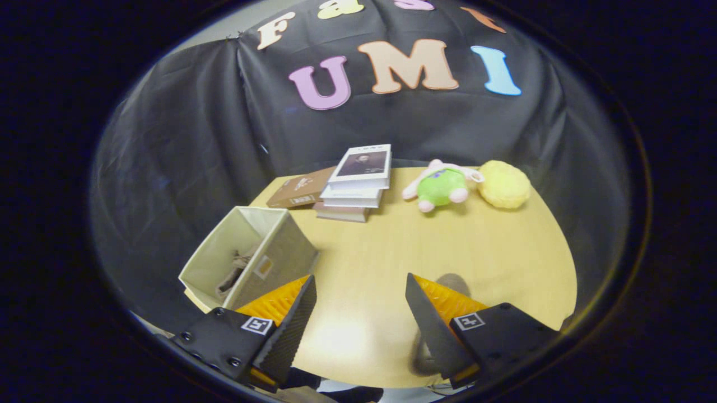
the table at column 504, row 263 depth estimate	30.0 cm
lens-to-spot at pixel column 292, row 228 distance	34.6 cm
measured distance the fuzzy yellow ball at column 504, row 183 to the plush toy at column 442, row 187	18.3 cm
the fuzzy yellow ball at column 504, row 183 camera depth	37.7 cm
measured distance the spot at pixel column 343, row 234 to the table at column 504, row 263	41.3 cm
